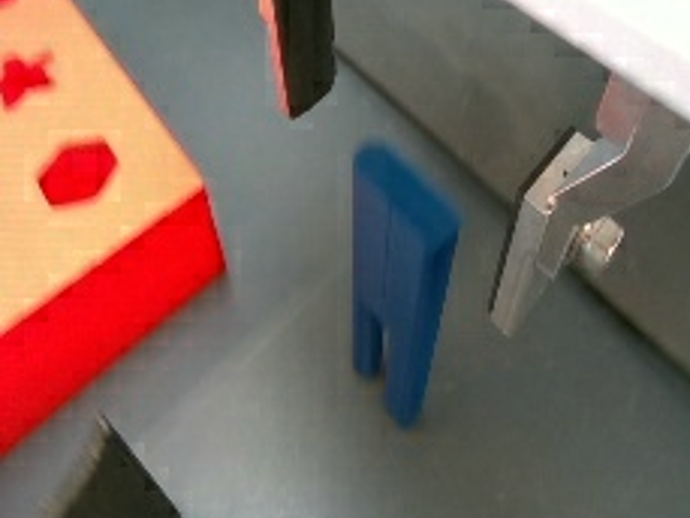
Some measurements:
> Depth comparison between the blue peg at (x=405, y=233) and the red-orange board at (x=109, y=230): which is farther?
The red-orange board lies farther out.
